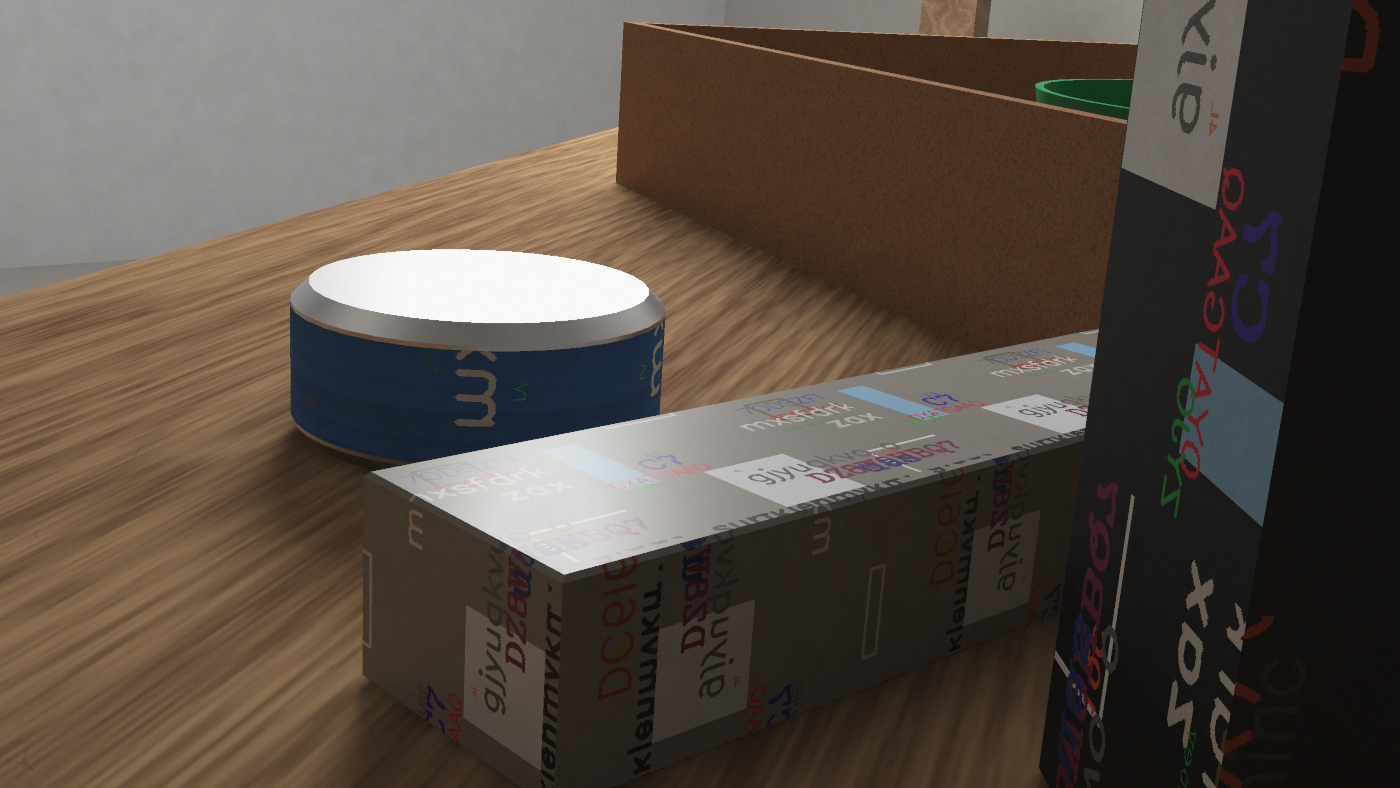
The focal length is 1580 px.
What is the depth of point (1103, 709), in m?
0.204
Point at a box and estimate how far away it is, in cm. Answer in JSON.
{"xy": [721, 560], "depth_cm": 22.2}
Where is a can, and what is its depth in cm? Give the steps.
Location: (467, 352)
Opposite edges: (290, 364), (662, 351)
Apparent size = sqrt((662 - 290)^2 + (364 - 351)^2) = 372 px
True size: about 8.1 cm
Depth = focal length * true size / apparent size = 1580 * 8.1 / 372 = 34.4 cm
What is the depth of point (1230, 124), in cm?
17.2
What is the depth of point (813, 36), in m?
0.766
